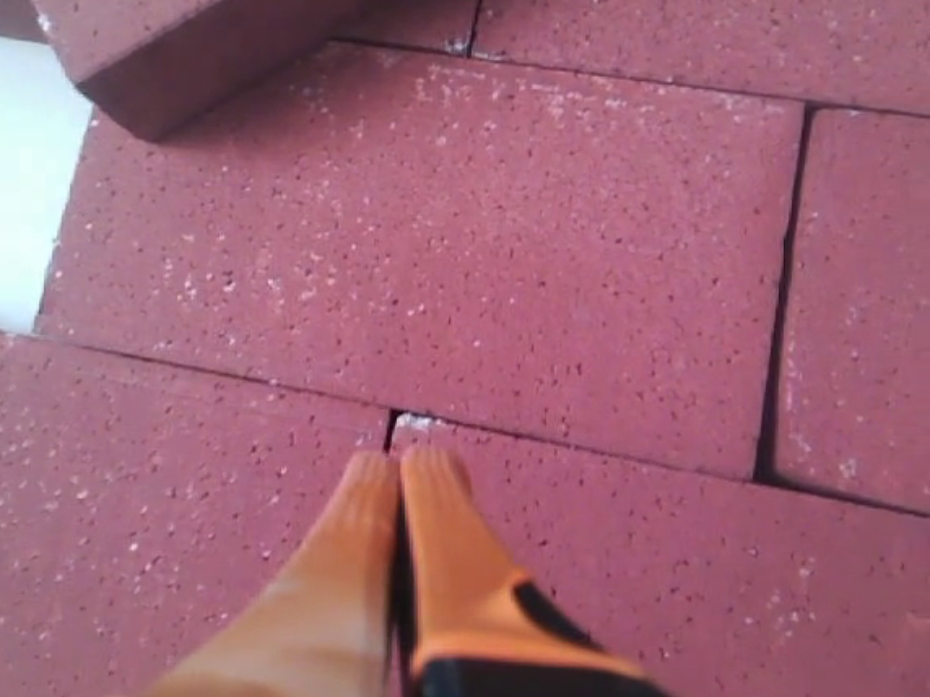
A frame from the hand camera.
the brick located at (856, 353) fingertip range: 18.0 cm
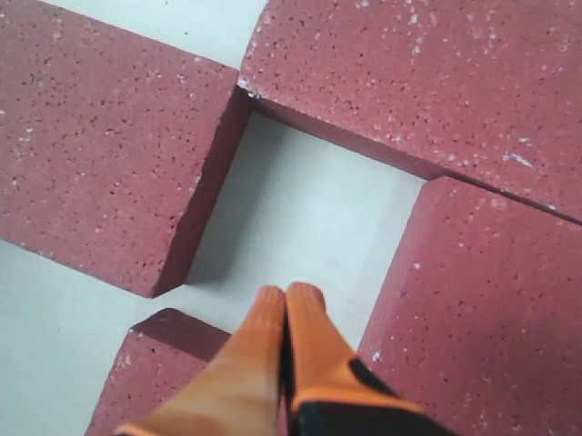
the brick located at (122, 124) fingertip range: 14.1 cm
